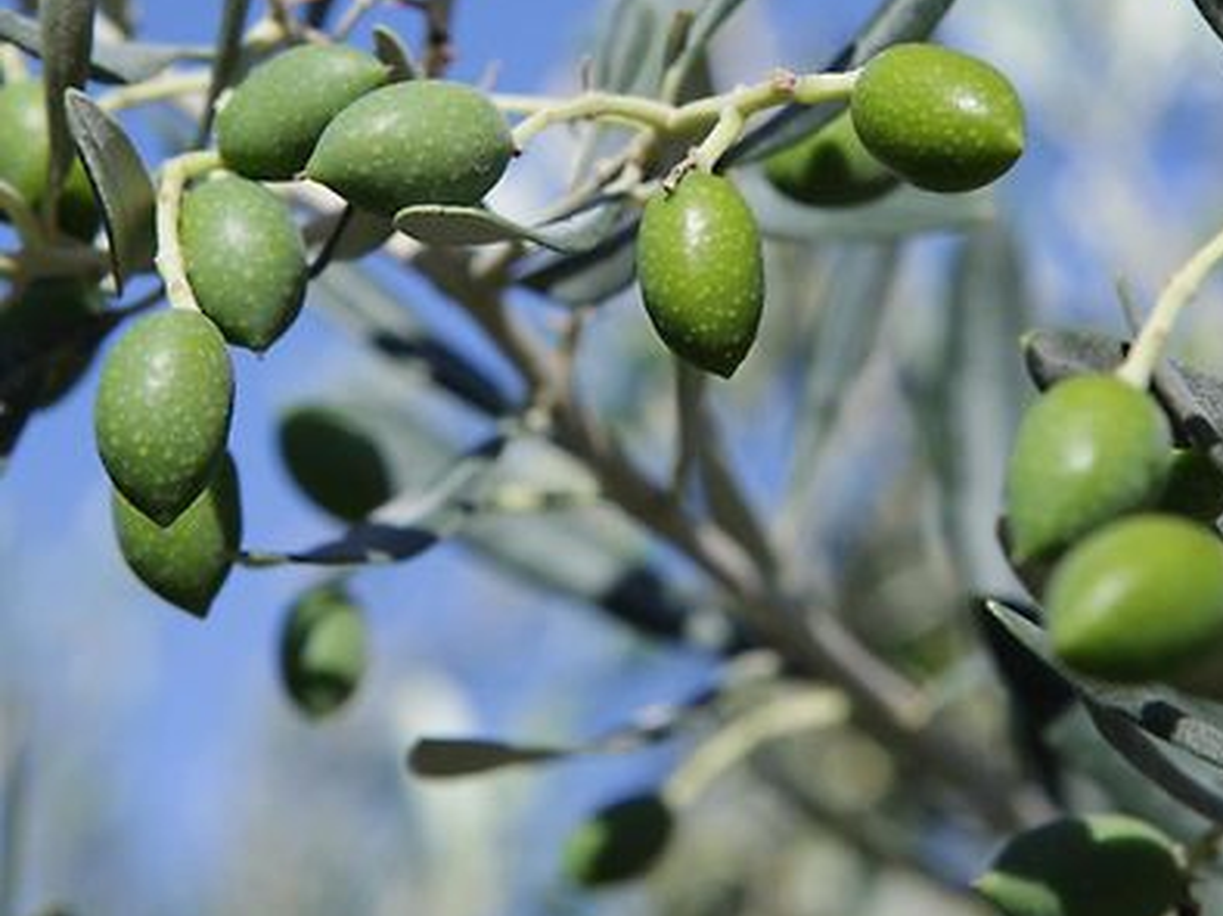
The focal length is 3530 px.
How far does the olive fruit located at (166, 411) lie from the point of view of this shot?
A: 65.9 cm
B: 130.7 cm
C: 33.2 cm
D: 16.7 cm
C

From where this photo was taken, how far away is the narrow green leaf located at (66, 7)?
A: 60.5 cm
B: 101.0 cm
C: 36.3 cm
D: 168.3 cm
C

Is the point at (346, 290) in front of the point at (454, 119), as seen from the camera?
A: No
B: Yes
A

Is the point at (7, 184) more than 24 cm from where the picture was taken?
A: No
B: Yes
B

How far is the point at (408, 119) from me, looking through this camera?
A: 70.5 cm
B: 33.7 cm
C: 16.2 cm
B

